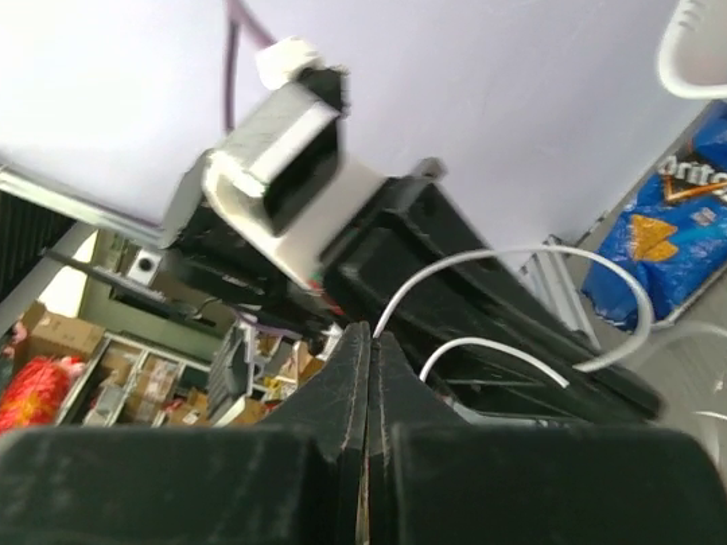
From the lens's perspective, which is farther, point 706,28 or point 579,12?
point 579,12

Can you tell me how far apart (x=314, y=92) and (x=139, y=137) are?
71.7 cm

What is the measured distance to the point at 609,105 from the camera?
718 mm

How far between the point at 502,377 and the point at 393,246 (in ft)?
0.22

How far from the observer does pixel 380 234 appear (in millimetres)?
203

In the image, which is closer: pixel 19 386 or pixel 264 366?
pixel 264 366

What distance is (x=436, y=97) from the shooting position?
72.8 cm

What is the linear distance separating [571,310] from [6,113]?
0.88 meters

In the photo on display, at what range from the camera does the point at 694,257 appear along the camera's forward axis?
536mm

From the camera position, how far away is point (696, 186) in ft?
1.84

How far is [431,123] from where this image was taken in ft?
2.46

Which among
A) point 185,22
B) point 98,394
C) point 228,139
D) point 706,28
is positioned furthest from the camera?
point 98,394

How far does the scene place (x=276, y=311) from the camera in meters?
0.33

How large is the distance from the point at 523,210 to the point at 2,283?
4114 millimetres

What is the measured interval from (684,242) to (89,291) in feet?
13.91

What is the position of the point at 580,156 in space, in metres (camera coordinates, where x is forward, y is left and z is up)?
(0.768, -0.322, 0.171)

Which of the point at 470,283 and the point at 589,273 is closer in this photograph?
the point at 470,283

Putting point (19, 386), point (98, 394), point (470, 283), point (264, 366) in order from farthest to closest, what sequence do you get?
point (98, 394) > point (19, 386) > point (264, 366) > point (470, 283)

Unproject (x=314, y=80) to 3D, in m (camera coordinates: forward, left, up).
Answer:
(0.186, 0.017, 0.068)

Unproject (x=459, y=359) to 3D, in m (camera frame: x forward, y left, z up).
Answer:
(0.219, -0.040, -0.037)

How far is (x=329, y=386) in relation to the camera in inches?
3.81

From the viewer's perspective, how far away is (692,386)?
509mm

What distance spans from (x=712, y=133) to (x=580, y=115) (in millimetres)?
226
